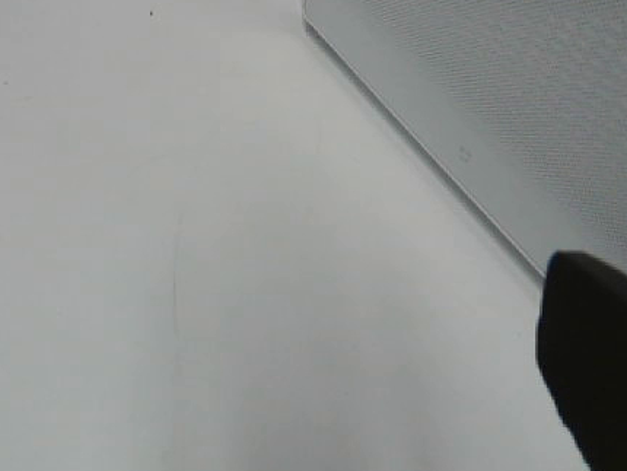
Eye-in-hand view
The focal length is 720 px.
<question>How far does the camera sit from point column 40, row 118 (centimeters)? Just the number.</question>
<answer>46.6</answer>
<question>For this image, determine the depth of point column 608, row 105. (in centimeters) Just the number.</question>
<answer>32.0</answer>
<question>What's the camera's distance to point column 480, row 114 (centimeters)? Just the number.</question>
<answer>39.8</answer>
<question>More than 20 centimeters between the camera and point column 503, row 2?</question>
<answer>yes</answer>
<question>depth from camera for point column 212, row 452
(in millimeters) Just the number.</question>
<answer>352</answer>
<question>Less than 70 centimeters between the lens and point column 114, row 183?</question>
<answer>yes</answer>
